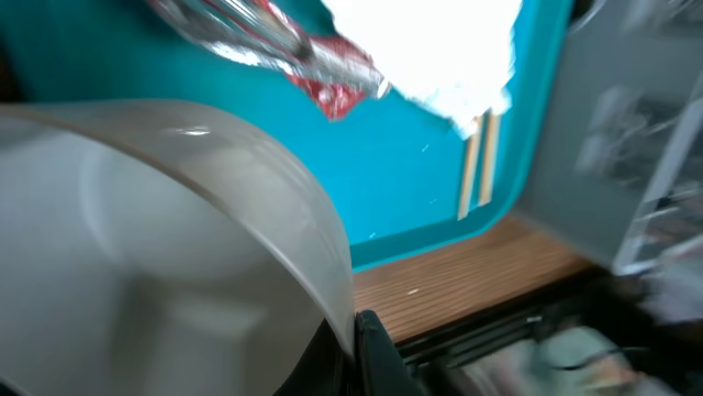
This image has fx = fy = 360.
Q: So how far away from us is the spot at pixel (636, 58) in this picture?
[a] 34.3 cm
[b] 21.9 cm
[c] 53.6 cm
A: b
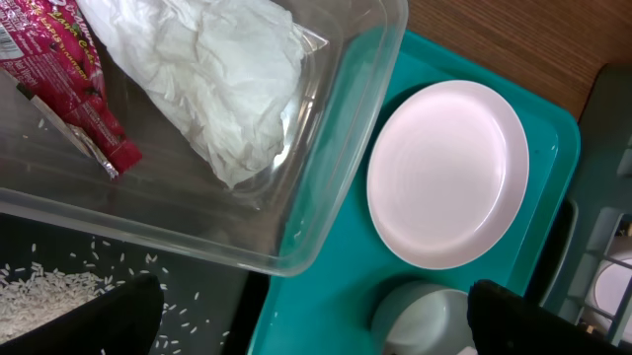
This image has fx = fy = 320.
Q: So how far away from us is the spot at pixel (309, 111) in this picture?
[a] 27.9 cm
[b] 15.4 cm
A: a
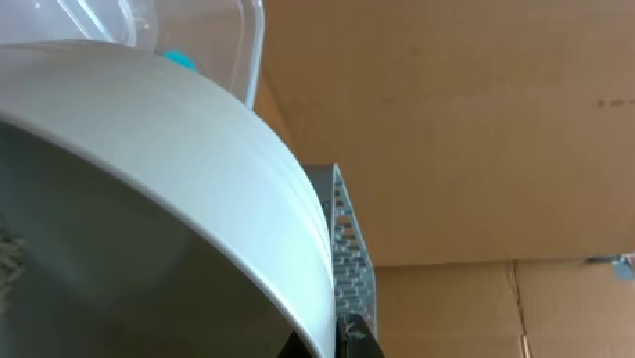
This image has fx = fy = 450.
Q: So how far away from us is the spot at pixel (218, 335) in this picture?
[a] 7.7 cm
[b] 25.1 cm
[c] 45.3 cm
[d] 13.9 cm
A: d
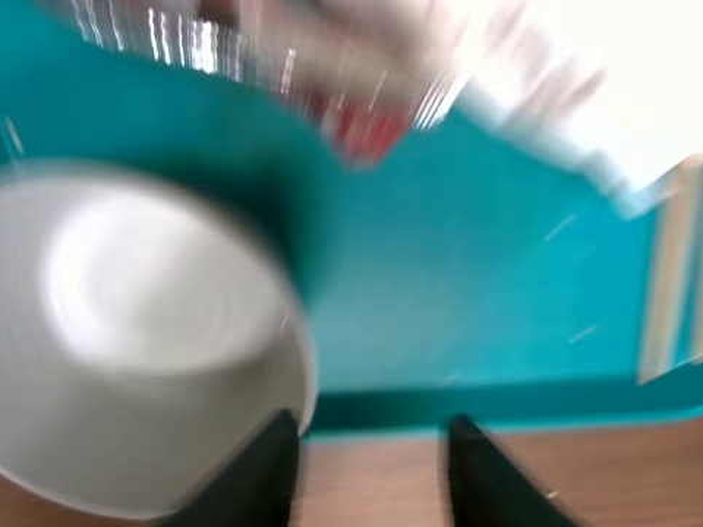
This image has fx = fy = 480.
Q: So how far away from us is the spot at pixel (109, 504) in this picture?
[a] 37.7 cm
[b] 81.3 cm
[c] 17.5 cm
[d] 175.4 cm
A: c
